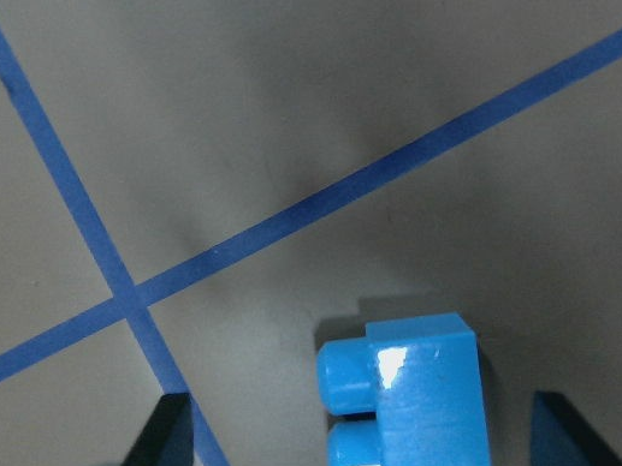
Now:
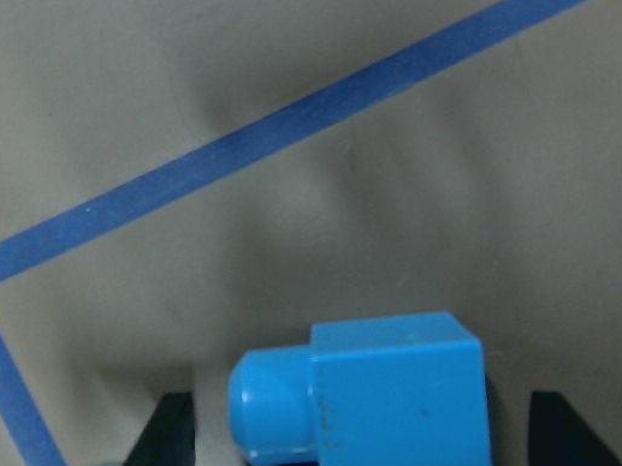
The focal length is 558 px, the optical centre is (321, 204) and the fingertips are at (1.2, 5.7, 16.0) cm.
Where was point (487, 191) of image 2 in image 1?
[480, 231]
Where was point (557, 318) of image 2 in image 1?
[532, 315]
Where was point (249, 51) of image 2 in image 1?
[317, 143]
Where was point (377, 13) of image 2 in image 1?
[401, 115]
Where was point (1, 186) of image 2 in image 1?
[159, 238]
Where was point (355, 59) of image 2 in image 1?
[388, 146]
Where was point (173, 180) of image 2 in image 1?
[270, 230]
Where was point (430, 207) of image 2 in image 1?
[441, 243]
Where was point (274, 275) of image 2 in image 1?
[339, 291]
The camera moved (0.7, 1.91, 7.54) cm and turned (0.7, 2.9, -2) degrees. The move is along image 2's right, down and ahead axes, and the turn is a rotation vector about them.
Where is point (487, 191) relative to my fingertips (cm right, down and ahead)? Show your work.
Match in image 1: (480, 231)
Lens distortion: small
Without the rotation = (480, 231) rotated by (-0.7, -2.9, 2) degrees = (449, 242)
Disparity in y = 242 - 191 = 51 px
Pixels from centre = 242 - 204 = 38 px
Depth = (focal length · move down - pixels from centre · move ahead) / disparity = (558 · 1.91 - 38 · 7.54) / 51 = (1065.78 - 286.52) / 51 = 779.26 / 51 = 15.3 cm
Right of the camera = (x - centre x) · depth / focal length = (487 - 321) · 15.3 / 558 = 4.6 cm
Down from the camera = (y - centre y) · depth / focal length = (191 - 204) · 15.3 / 558 = -0.4 cm
From the fingertips = (right, down, depth) - fingertips = (4.6, -0.4, 15.3) - (1.2, 5.7, 16.0) = (3.4, -6.1, -0.7) cm
Between the fingers? no
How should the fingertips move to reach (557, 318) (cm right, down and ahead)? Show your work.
Match in image 1: (532, 315)
Lens distortion: small
Without the rotation = (532, 315) rotated by (-0.7, -2.9, 2) degrees = (497, 327)
Disparity in x = 497 - 557 = -60 px
Pixels from centre = 497 - 321 = 176 px
Depth = (focal length · move right - pixels from centre · move ahead) / disparity = (558 · 0.7 - 176 · 7.54) / (-60) = (390.6 - 1327.04) / (-60) = -936.44 / (-60) = 15.6 cm
Right of the camera = (x - centre x) · depth / focal length = (557 - 321) · 15.6 / 558 = 6.6 cm
Down from the camera = (y - centre y) · depth / focal length = (318 - 204) · 15.6 / 558 = 3.2 cm
From the fingertips = (right, down, depth) - fingertips = (6.6, 3.2, 15.6) - (1.2, 5.7, 16.0) = (5.4, -2.5, -0.4) cm
Between the fingers? no
